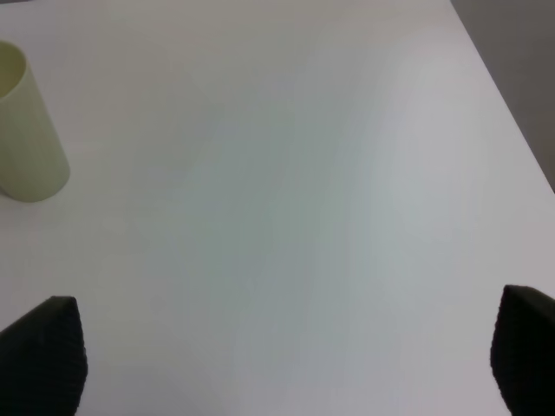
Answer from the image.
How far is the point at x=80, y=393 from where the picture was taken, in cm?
9.9cm
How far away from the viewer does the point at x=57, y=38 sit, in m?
0.575m
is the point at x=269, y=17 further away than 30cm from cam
Yes
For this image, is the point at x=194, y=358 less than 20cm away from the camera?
No
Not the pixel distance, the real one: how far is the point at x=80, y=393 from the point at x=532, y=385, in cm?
8.4cm
